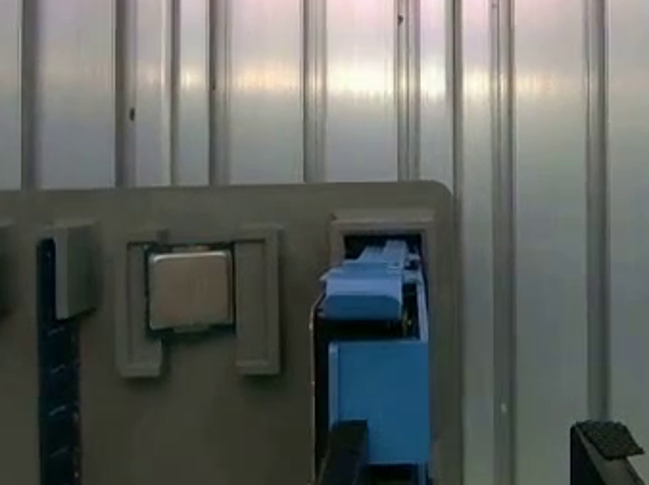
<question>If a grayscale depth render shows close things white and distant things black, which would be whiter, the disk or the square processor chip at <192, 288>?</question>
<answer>the disk</answer>
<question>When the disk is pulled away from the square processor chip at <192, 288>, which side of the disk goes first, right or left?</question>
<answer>right</answer>
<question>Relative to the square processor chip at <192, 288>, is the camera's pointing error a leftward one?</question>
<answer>no</answer>
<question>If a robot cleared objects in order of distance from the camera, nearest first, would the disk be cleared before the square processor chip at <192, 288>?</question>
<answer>yes</answer>
